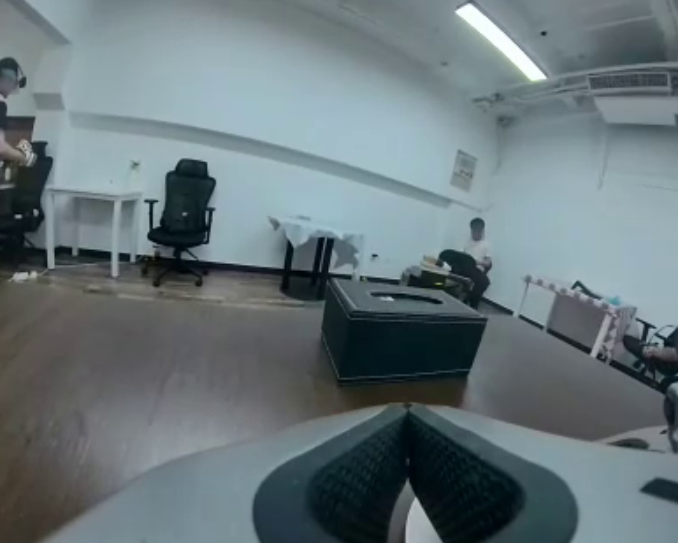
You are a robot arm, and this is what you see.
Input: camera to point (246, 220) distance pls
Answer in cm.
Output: 316.1 cm
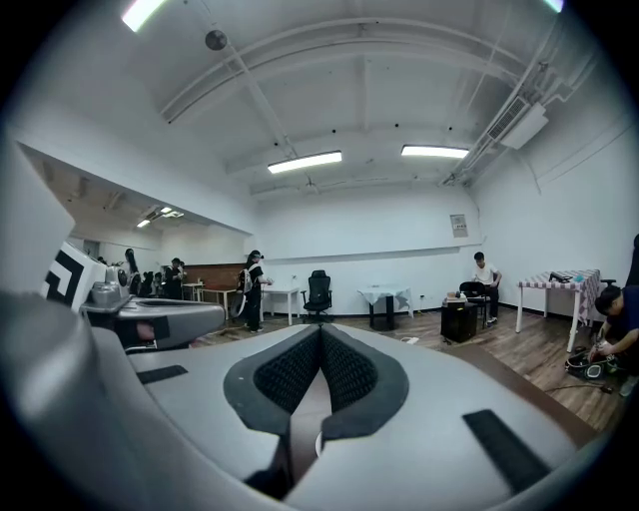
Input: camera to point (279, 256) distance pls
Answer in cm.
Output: 397.9 cm
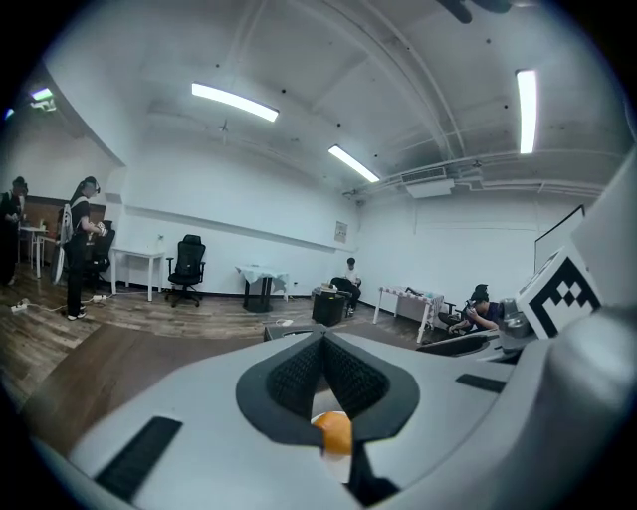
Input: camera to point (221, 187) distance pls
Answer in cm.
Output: 263.0 cm
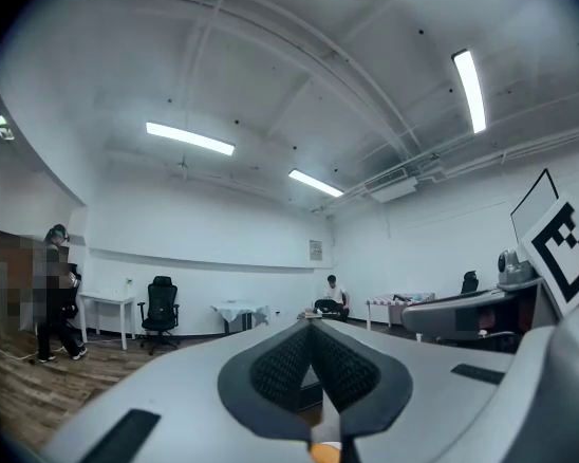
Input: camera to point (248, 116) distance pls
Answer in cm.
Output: 227.4 cm
